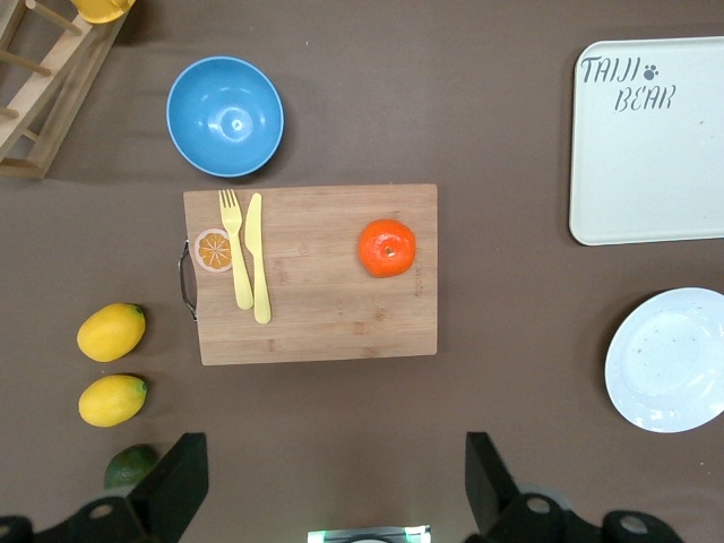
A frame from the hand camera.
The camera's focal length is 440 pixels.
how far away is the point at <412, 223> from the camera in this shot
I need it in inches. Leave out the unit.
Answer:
23.2
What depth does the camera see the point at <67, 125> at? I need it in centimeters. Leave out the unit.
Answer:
54.7
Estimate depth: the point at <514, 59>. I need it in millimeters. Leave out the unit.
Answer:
572
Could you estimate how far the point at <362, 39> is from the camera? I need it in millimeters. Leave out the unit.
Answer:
557
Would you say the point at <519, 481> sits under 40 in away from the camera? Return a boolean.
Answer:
True
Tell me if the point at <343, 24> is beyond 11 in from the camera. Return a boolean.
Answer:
True
